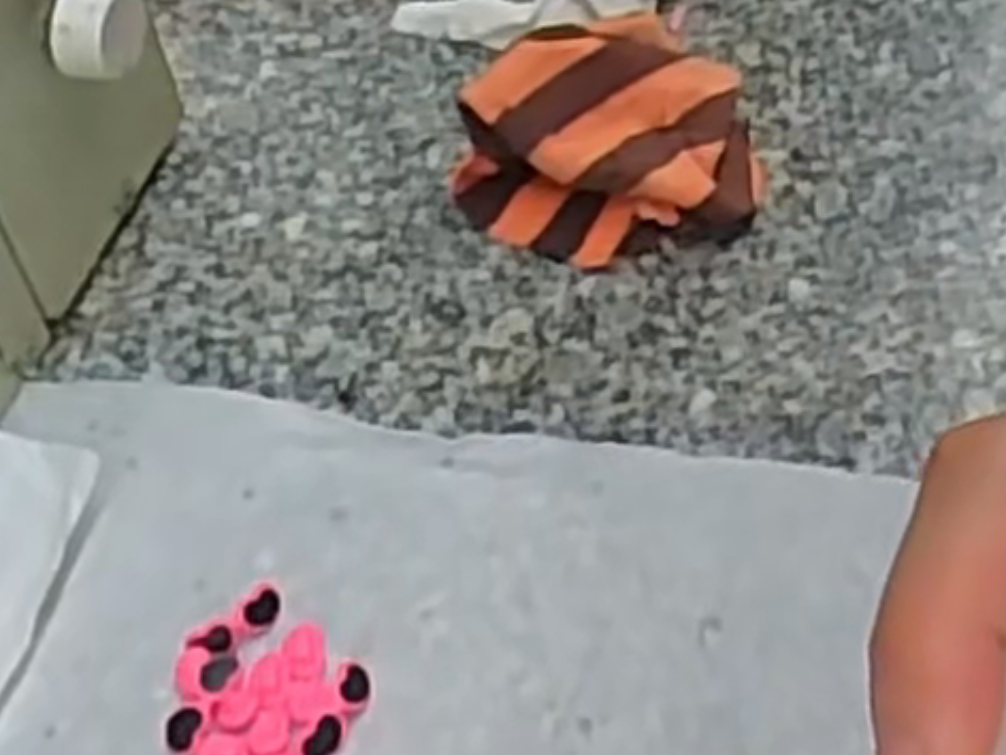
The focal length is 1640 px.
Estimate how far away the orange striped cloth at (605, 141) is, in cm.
47.1
